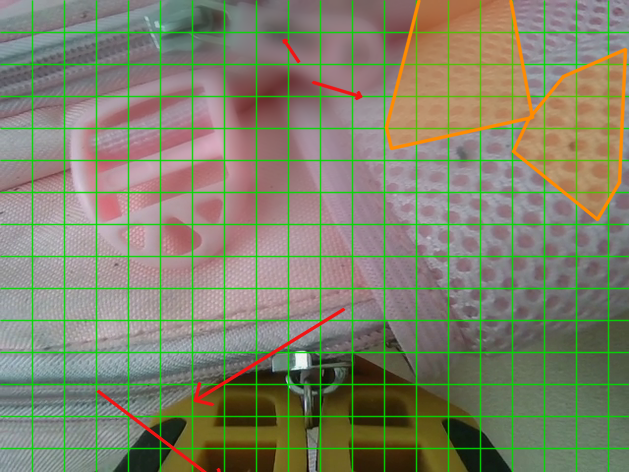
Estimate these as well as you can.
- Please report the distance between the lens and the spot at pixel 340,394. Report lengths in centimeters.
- Approximately 7 cm.
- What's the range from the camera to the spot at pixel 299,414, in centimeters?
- Approximately 7 cm.
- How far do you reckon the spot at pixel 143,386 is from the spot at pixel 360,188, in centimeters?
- Approximately 6 cm.
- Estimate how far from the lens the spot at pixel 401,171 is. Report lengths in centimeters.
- Approximately 8 cm.
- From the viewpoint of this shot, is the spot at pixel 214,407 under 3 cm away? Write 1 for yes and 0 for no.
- 0
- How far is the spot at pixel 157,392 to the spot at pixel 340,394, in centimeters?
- Approximately 4 cm.
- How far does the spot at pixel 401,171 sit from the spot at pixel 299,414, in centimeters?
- Approximately 5 cm.
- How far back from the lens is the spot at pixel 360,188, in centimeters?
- Approximately 8 cm.
